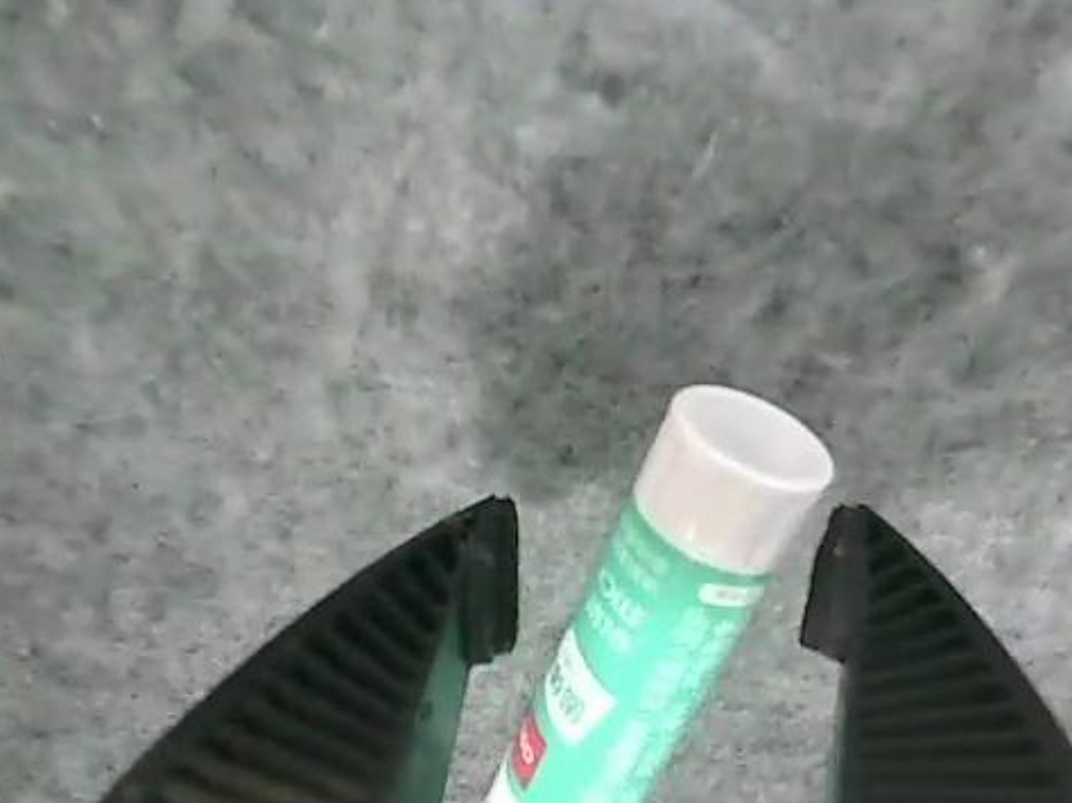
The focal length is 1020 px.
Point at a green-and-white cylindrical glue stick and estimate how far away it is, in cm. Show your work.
Location: (636, 661)
Edges: (566, 629), (703, 693)
Size in pixels = √((703 - 566)² + (693 - 629)²) = 151 px
Actual size ≈ 1.7 cm
Depth = focal length · actual size / size in pixels = 1020 · 1.7 / 151 = 11.5 cm
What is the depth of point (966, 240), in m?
0.116
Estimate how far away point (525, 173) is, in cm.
11.2
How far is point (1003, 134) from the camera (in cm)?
11.0
